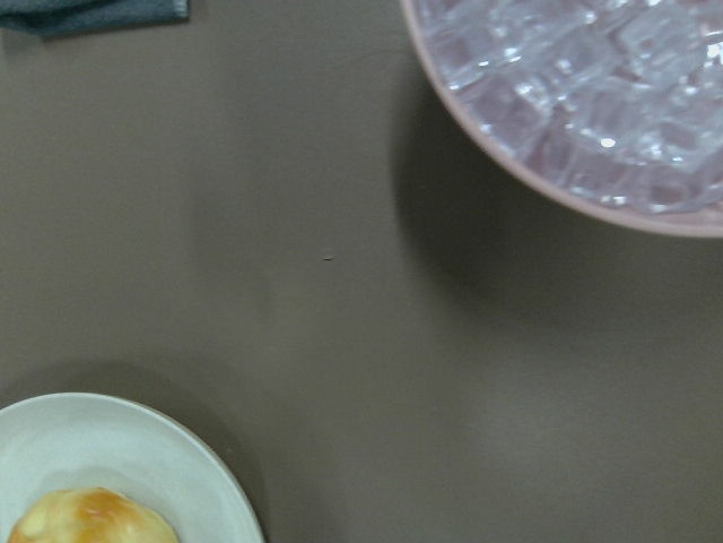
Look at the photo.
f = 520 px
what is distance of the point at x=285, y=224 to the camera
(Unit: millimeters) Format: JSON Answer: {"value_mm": 277}
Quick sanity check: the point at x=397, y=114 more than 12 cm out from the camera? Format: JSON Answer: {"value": true}
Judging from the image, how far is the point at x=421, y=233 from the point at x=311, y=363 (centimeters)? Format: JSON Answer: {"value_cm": 9.0}
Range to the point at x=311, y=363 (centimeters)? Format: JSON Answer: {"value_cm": 27.7}
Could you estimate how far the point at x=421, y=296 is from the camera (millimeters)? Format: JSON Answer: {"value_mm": 270}
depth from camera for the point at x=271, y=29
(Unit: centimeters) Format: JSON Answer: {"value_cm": 27.4}
